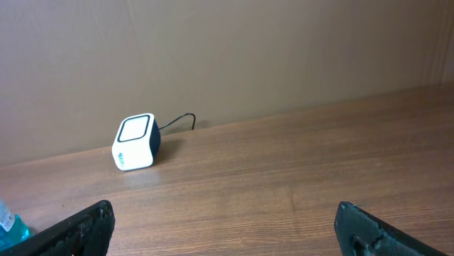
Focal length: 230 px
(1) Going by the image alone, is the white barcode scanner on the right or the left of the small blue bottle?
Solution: right
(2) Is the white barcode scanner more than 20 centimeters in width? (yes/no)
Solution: no
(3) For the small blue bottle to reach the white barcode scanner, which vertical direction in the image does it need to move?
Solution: up
